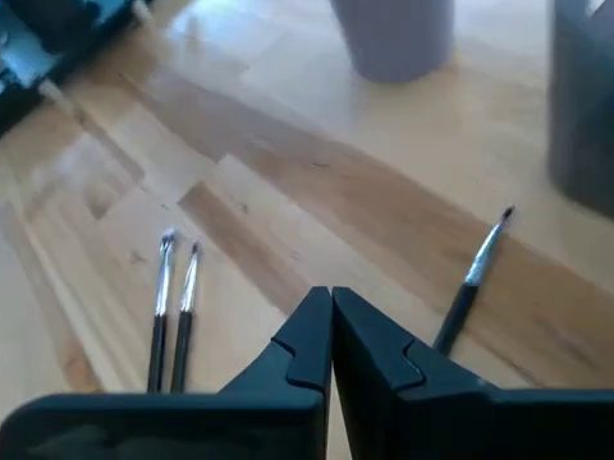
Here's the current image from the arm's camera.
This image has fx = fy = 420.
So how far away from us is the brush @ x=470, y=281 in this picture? About 16.7 cm.
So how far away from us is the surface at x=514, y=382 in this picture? About 14.6 cm.
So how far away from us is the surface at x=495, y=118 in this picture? About 19.9 cm.
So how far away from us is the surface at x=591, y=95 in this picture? About 11.9 cm.
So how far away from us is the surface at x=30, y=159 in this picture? About 32.2 cm.
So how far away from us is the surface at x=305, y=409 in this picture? About 3.4 cm.
